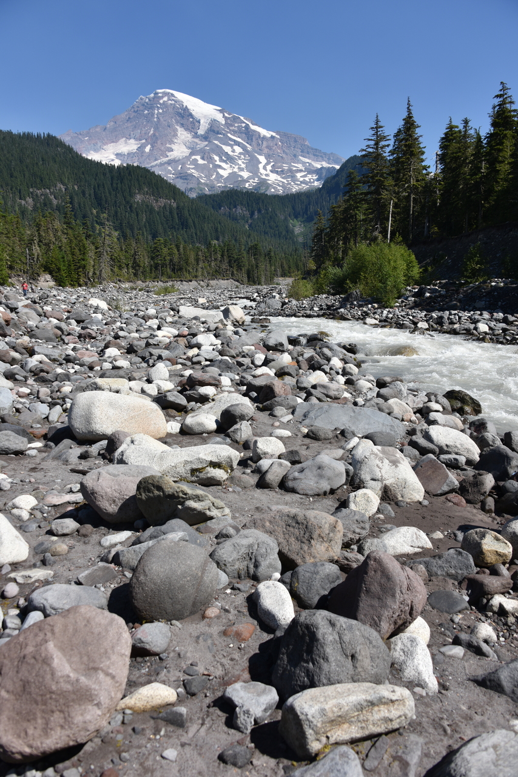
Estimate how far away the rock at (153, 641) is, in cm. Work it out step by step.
Edges: (131, 635), (171, 635)
Physical size ≈ 17.6 cm
Apparent size = 171 - 131 = 40 px
Focal length ≈ 600 px
Depth = focal length · physical size / apparent size = 600 · 17.6 / 40 = 264.0 cm
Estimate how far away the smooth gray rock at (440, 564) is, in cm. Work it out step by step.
Edges: (409, 566), (465, 551)
Physical size ≈ 32.6 cm
Apparent size = √((465 - 409)² + (566 - 551)²) = 58 px
Depth = focal length · physical size / apparent size = 600 · 32.6 / 58 = 337.2 cm
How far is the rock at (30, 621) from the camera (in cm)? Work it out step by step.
Edges: (19, 629), (44, 616)
Physical size ≈ 11.4 cm
Apparent size = √((44 - 19)² + (629 - 616)²) = 28 px
Depth = focal length · physical size / apparent size = 600 · 11.4 / 28 = 244.3 cm
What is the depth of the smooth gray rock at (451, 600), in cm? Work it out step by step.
Edges: (428, 597), (469, 606)
Physical size ≈ 18.8 cm
Apparent size = √((469 - 428)² + (606 - 597)²) = 42 px
Depth = focal length · physical size / apparent size = 600 · 18.8 / 42 = 268.6 cm
